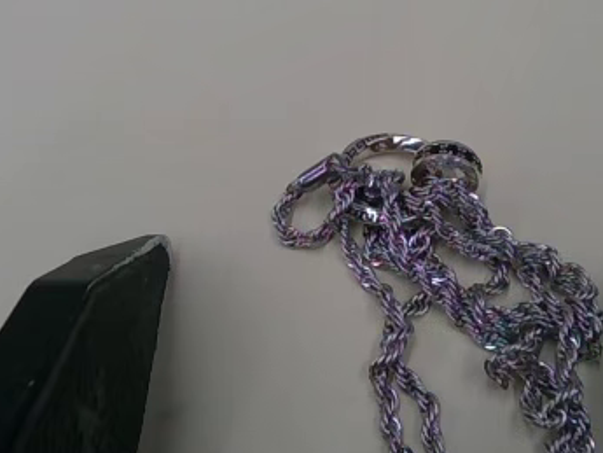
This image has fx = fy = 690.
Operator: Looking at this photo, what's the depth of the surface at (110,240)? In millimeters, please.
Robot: The surface at (110,240) sits 109 millimeters from the camera.
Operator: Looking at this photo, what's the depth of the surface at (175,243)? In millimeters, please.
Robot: The surface at (175,243) sits 108 millimeters from the camera.
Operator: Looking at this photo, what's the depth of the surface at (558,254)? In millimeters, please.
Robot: The surface at (558,254) sits 100 millimeters from the camera.
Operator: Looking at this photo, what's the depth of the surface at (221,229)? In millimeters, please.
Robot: The surface at (221,229) sits 109 millimeters from the camera.
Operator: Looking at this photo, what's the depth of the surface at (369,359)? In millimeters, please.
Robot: The surface at (369,359) sits 96 millimeters from the camera.
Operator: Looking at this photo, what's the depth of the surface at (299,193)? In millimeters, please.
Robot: The surface at (299,193) sits 110 millimeters from the camera.
